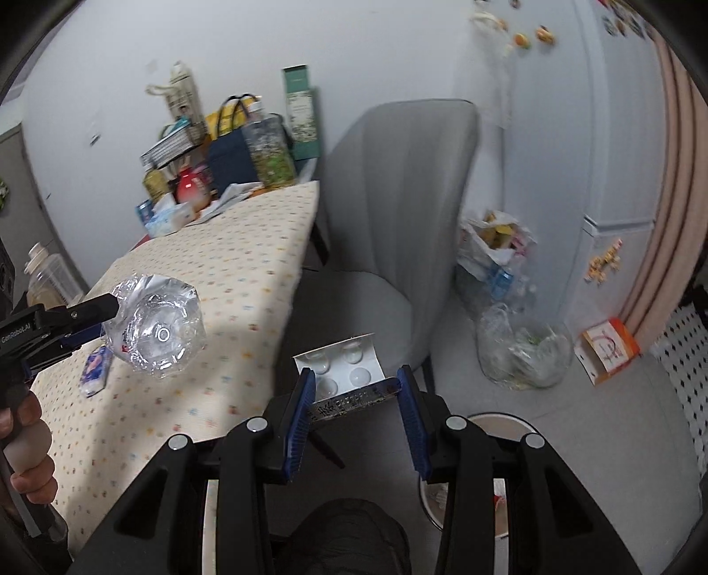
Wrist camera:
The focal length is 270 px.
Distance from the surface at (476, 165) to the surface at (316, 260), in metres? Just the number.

0.798

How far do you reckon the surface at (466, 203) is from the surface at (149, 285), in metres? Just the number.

1.167

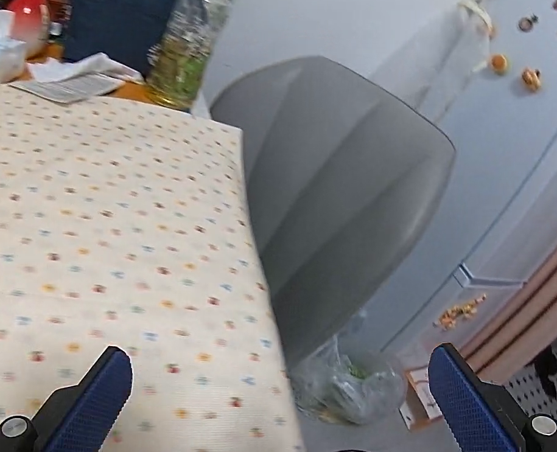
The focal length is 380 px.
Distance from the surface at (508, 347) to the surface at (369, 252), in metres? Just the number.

1.039

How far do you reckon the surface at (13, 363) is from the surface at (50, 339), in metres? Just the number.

0.031

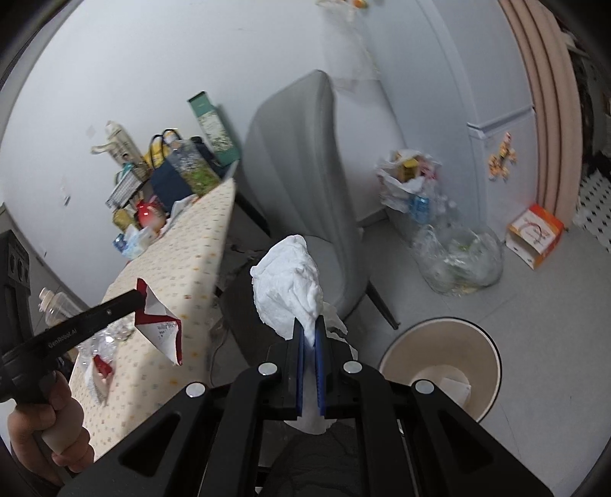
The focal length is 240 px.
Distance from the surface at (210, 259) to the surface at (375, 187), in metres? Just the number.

1.053

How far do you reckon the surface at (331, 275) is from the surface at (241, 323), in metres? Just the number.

0.294

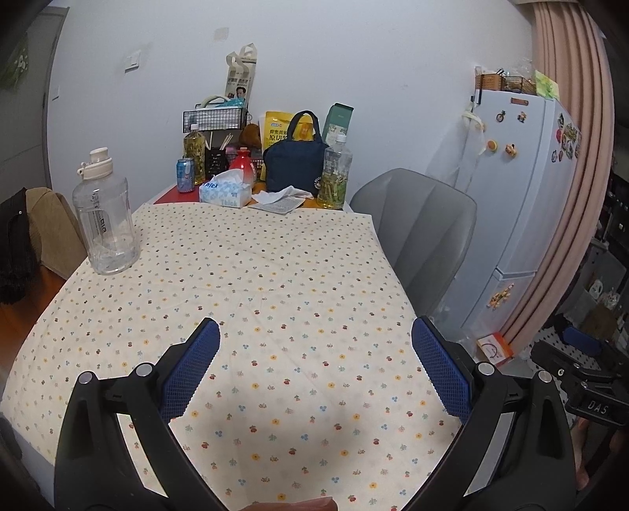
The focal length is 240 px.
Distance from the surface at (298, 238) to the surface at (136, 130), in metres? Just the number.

1.065

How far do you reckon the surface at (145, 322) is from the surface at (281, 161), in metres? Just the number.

0.624

